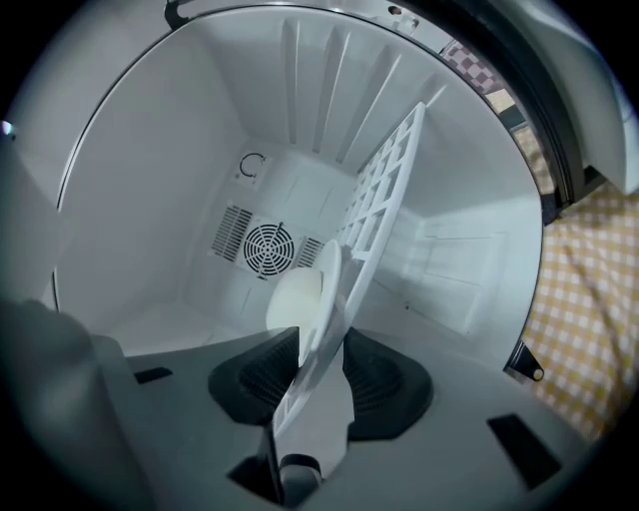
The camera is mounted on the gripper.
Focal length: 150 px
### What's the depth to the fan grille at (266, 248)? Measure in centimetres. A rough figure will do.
23

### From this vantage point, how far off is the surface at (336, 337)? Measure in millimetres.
90

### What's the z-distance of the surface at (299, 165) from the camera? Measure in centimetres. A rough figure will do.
24

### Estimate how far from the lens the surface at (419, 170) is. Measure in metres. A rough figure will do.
0.16

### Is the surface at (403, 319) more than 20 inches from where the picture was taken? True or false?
false

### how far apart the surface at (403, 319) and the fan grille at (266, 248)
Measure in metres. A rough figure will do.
0.26

